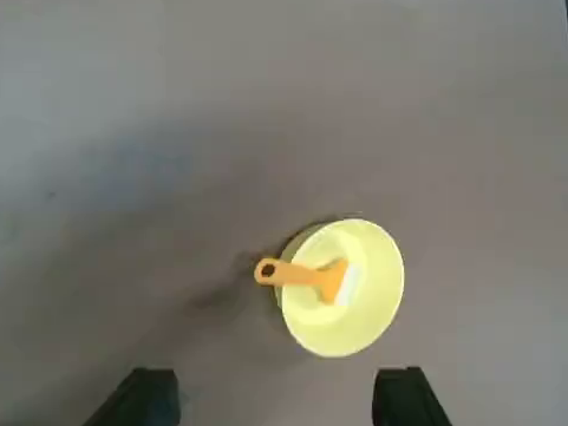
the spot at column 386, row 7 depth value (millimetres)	407
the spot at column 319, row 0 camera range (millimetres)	382
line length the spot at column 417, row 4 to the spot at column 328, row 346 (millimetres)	320
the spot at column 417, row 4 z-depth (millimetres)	419
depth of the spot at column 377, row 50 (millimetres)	409
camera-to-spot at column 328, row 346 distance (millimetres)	390
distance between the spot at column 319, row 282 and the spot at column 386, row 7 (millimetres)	250
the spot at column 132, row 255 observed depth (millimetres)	349
